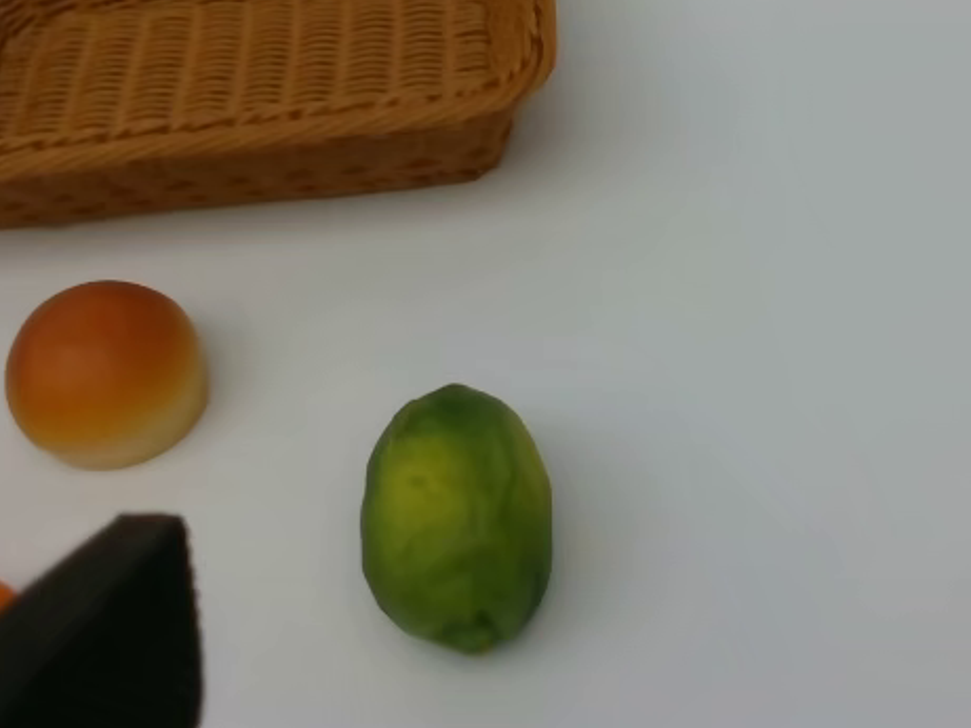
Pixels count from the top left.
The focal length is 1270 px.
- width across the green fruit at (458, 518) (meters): 0.057
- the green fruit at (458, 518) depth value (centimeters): 36.9
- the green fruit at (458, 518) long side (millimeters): 81
